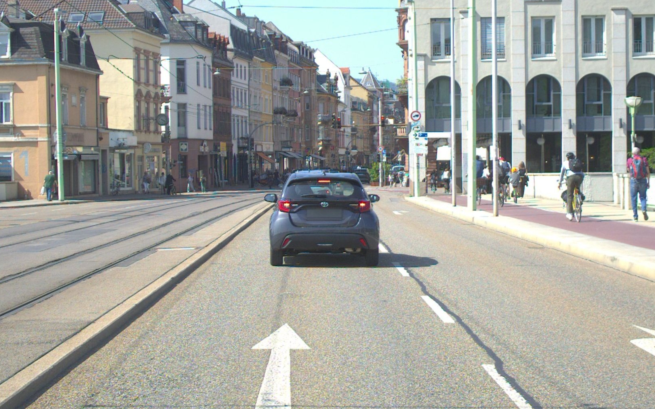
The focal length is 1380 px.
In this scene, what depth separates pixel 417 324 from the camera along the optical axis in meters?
13.7

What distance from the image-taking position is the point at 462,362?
36.1ft

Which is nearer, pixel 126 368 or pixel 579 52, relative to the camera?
pixel 126 368

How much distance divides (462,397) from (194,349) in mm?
3081

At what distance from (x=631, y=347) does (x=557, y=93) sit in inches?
2674

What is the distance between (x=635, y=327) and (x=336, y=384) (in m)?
4.75

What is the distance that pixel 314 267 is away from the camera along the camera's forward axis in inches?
850

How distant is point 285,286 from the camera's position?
18.1 metres

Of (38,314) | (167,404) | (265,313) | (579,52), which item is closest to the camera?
(167,404)

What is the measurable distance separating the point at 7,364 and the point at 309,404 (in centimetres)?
257

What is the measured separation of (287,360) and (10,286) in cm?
720

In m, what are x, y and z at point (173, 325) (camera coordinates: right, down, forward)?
(-1.50, 1.18, 13.43)

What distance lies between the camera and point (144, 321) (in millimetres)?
13770

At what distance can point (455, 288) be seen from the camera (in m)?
17.9

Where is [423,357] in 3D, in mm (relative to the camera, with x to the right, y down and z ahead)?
(783, 1243, 11271)

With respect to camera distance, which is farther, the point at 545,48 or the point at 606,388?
the point at 545,48

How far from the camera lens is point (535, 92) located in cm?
7840

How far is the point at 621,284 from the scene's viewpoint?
60.5ft

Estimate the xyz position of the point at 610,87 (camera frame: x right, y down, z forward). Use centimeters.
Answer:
(1614, -661, 7863)

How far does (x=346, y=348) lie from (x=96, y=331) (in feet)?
7.24

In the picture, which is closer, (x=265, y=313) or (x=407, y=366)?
(x=407, y=366)

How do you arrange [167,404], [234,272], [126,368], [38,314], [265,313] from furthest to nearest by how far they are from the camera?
[234,272] → [265,313] → [38,314] → [126,368] → [167,404]

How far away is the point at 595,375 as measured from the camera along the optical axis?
33.7 ft
